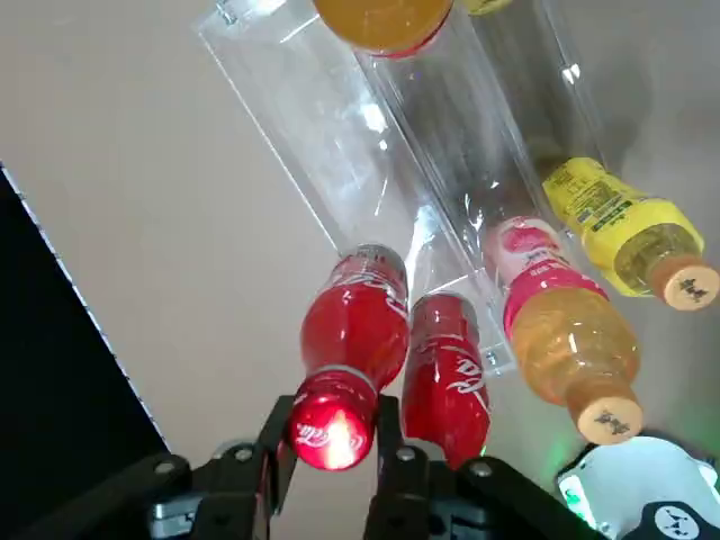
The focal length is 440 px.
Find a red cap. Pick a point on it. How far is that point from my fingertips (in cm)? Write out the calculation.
Where the fingertips would meet: pixel (338, 417), depth: about 15.6 cm
Red cap: pixel (335, 399), depth: about 13.1 cm
Ahead = object depth - fingertip depth = 13.1 - 15.6 = -2.5 cm
Right of the fingertips: about 0.0 cm
Down from the fingertips: about -1.4 cm
Distance = sqrt(ahead^2 + right^2 + down^2) = sqrt((-2.5)^2 + 0.0^2 + (-1.4)^2) = 2.9 cm
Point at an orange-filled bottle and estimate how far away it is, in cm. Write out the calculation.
Location: (574, 343)
Edge pixels: (520, 364), (606, 299)
Apparent span = sqrt((606 - 520)^2 + (364 - 299)^2) = 108 px
Real span: about 6.3 cm
Distance from the camera = focal length * real span / apparent span = 440 * 6.3 / 108 = 25.7 cm
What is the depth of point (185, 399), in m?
0.644
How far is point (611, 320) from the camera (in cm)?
24.1
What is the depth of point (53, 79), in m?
0.463
